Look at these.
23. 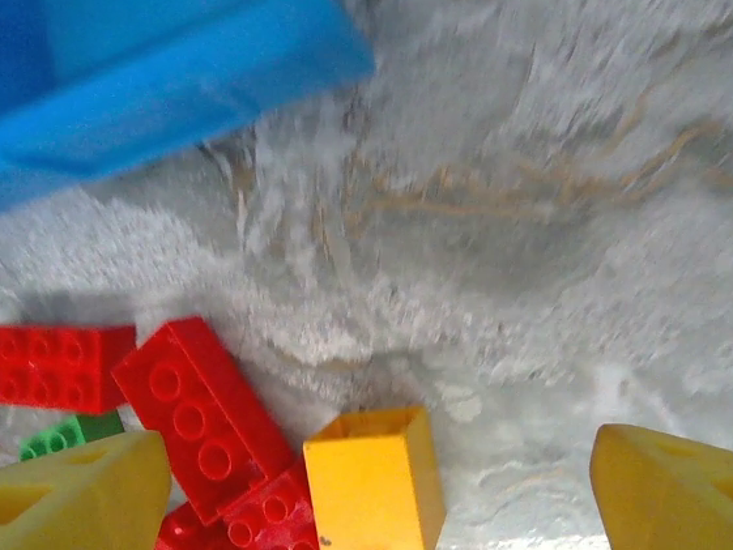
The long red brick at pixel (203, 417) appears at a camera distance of eighteen centimetres.
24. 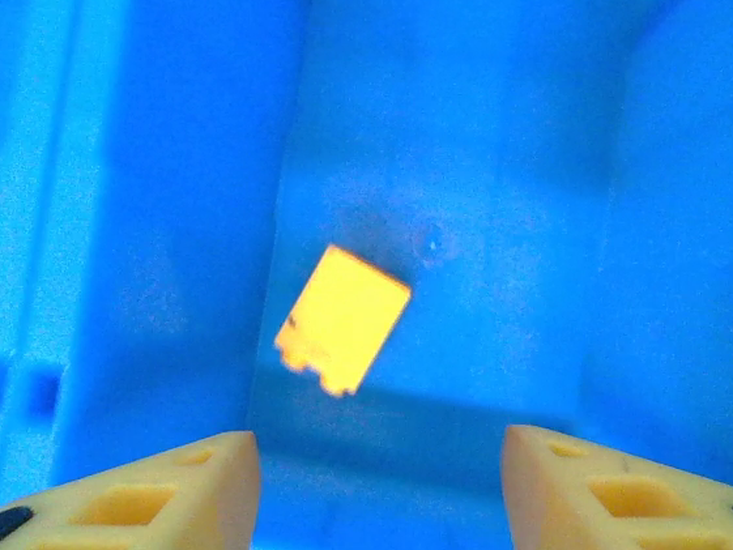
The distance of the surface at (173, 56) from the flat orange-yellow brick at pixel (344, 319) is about nine centimetres.
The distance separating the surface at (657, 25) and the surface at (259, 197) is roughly fifteen centimetres.
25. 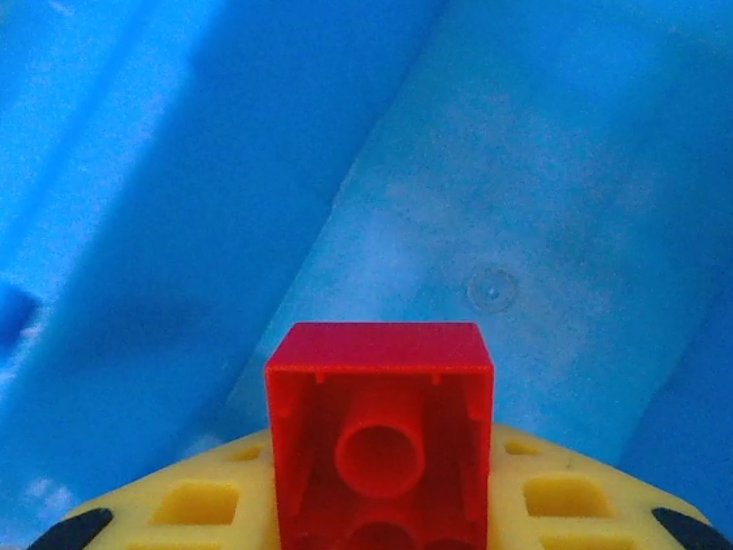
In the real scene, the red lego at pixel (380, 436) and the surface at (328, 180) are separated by eleven centimetres, point to point.
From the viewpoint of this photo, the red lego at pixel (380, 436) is seven centimetres away.
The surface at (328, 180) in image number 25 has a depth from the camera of sixteen centimetres.
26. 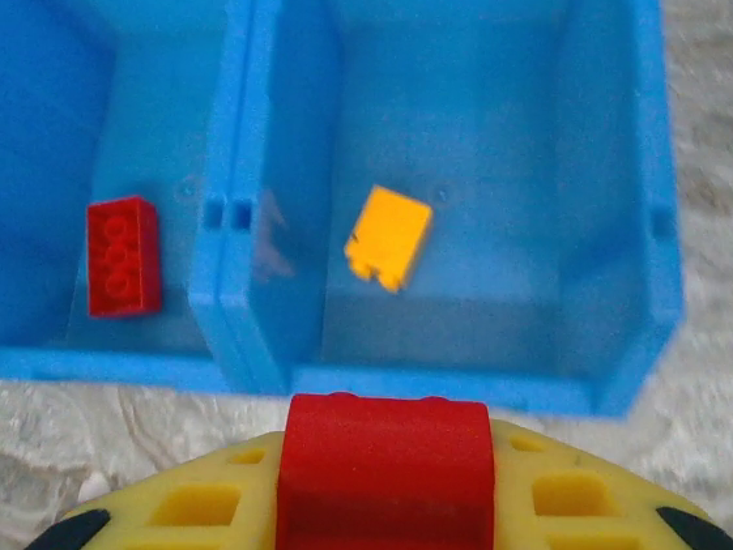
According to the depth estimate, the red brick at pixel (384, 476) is seven centimetres from the camera.
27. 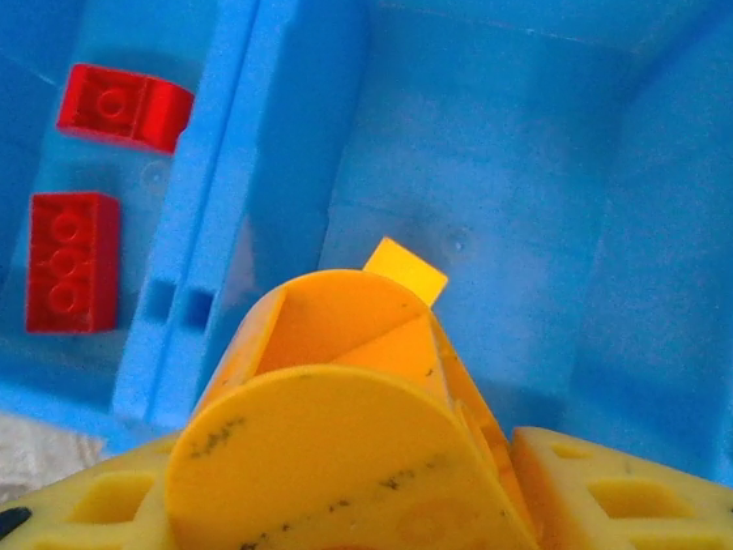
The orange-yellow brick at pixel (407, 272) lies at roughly twenty centimetres from the camera.
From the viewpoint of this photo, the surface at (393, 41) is twenty-five centimetres away.
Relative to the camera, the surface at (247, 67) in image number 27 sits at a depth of fourteen centimetres.
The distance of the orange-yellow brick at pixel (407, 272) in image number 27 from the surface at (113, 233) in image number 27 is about fourteen centimetres.
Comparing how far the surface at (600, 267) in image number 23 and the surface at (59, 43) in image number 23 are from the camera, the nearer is the surface at (600, 267) in image number 23.
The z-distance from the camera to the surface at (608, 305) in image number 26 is nineteen centimetres.
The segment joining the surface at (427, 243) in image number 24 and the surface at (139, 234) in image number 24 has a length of eleven centimetres.
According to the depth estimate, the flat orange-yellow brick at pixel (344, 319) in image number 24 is seventeen centimetres from the camera.
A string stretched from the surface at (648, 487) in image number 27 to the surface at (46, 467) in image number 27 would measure twenty-eight centimetres.
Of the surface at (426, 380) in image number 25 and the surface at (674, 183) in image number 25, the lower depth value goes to the surface at (426, 380) in image number 25.
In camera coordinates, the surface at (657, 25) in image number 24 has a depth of seventeen centimetres.
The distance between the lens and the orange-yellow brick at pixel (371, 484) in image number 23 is fifteen centimetres.
